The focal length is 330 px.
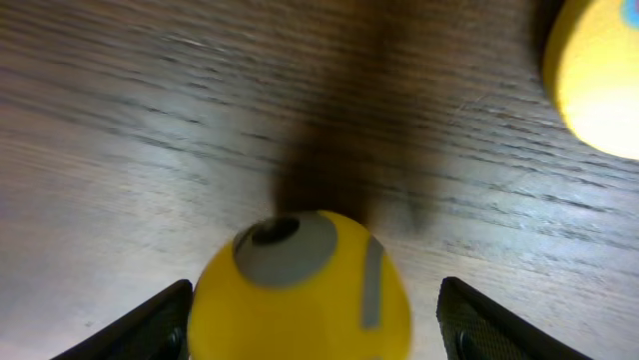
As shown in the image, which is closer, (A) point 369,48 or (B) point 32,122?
(A) point 369,48

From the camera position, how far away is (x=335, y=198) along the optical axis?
0.100 metres

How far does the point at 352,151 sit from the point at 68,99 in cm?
8.5

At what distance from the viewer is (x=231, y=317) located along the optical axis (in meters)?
0.070

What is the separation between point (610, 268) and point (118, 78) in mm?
154

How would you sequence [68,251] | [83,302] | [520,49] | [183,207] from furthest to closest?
[83,302]
[68,251]
[183,207]
[520,49]

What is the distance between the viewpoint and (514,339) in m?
0.060

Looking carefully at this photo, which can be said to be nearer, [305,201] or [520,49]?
[520,49]

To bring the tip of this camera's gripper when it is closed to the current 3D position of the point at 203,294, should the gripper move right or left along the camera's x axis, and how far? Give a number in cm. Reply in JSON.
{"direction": "left", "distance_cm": 2.7}

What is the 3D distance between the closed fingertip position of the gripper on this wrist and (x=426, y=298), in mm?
50

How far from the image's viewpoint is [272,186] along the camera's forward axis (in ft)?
0.332

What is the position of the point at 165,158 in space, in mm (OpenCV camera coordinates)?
(-49, -7, 102)

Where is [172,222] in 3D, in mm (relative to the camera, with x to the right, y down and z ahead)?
(-55, 16, 120)

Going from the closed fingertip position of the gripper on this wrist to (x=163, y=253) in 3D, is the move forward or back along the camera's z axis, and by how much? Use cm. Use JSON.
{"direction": "forward", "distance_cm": 3.8}

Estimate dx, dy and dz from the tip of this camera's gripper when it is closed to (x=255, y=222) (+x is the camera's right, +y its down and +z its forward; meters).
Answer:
(-0.021, -0.019, 0.017)

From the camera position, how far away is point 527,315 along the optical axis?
11.8cm

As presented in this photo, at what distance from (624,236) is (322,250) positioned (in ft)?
0.281

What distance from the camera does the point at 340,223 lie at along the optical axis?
8.8 centimetres

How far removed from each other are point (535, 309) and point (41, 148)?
18.2cm

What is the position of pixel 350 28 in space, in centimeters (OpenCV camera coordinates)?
(0.7, -3.3, 7.0)

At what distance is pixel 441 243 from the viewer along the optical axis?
104mm

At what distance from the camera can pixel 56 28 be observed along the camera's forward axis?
0.082 metres

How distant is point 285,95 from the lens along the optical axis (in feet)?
0.269

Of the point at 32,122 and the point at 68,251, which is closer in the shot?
the point at 32,122

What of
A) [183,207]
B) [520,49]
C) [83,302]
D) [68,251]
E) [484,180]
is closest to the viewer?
[520,49]

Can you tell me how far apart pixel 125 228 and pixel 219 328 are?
0.265 feet

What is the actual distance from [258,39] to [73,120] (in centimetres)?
6.8
